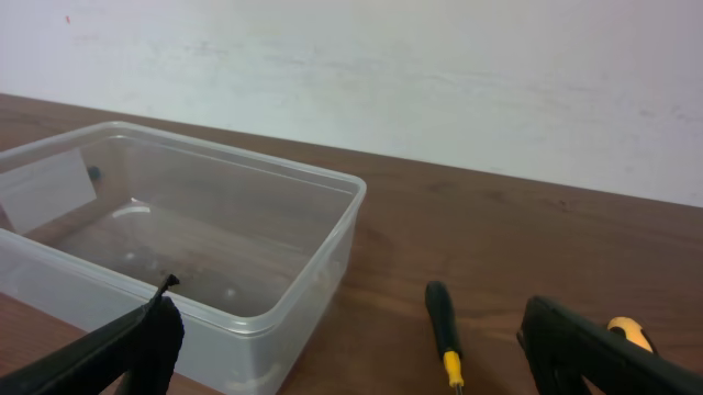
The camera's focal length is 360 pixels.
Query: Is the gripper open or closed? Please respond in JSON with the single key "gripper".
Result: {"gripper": "open"}
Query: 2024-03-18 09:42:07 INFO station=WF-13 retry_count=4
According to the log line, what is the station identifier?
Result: The station identifier is WF-13.
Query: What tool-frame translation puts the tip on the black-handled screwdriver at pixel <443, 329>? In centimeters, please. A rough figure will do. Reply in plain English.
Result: Looks like 8 centimeters to the right, 15 centimeters down and 15 centimeters forward.
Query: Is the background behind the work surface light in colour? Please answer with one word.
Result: Yes
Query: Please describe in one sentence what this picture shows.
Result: A clear plastic container stands on a brown wooden surface to the left of a black and yellow screwdriver, with the dark fingers of a gripper visible in the foreground.
